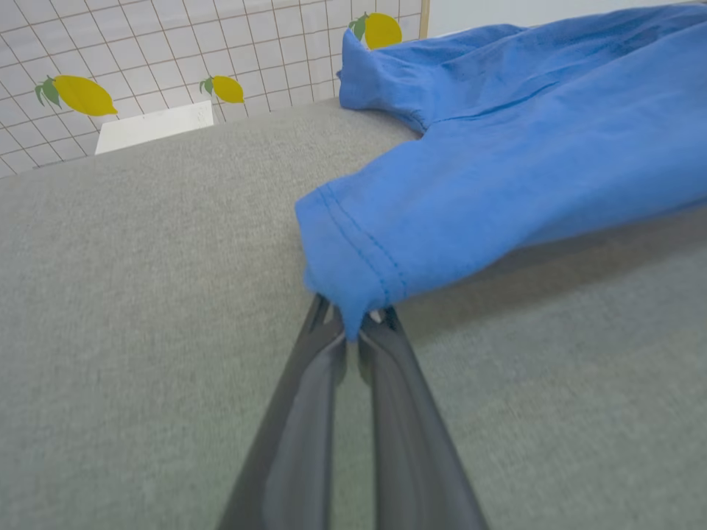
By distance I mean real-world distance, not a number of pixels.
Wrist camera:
distance from pixel [425, 118] to pixel [627, 376]? Roughly 18.1 cm.
Is pixel [284, 269] located more distant from the camera compared to pixel [425, 118]? Return a boolean. False
Which has the larger depth value, pixel [159, 167] or pixel [627, 376]? Pixel [159, 167].
Pixel [190, 270] or pixel [336, 104], farther from camera? Pixel [336, 104].
For this image, determine the depth of pixel [682, 481]. Roughly 11.9 cm.
How long would a straight line from pixel [336, 104] to pixel [284, 269] be? Roughly 16.8 cm.
How much is the distance from pixel [682, 481] to pixel [159, 167]? Roughly 30.1 cm.
